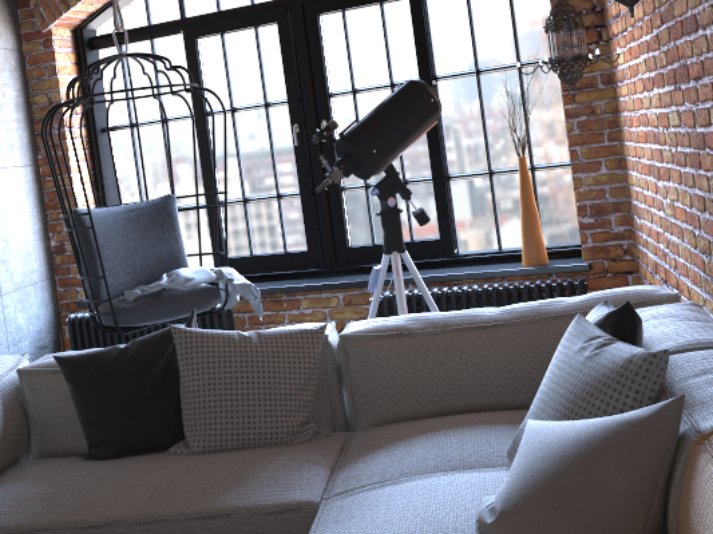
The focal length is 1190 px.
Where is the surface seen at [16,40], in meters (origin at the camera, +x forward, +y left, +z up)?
(6.73, 1.98, 1.31)

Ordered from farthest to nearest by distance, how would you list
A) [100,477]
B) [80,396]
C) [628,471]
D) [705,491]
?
[80,396], [100,477], [628,471], [705,491]

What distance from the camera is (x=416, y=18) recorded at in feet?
20.1

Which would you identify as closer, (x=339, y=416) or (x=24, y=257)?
(x=339, y=416)

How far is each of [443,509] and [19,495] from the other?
130 centimetres

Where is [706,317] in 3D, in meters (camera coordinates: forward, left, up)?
(3.25, -0.93, -0.13)

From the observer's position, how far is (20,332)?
6.37 m

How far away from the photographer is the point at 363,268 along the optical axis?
252 inches

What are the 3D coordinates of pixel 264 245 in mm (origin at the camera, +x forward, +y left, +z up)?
(44825, 3501, 814)

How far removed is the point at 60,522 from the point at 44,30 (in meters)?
4.31

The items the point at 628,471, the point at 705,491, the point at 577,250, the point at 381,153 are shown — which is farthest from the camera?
the point at 577,250

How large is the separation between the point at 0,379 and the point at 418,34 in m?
3.18

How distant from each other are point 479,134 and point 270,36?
338 inches

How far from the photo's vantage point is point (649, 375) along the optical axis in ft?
8.33

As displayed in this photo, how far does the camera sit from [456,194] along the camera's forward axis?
145 ft

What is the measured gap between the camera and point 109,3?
6781 millimetres

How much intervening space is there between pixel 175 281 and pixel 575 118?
2063mm

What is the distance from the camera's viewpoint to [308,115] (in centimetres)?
643

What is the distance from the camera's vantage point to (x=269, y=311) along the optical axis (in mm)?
6419

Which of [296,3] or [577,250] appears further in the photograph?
[296,3]

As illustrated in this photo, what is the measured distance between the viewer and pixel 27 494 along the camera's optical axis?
3.25m

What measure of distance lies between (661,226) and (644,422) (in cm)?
247

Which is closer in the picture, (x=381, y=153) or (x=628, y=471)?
(x=628, y=471)
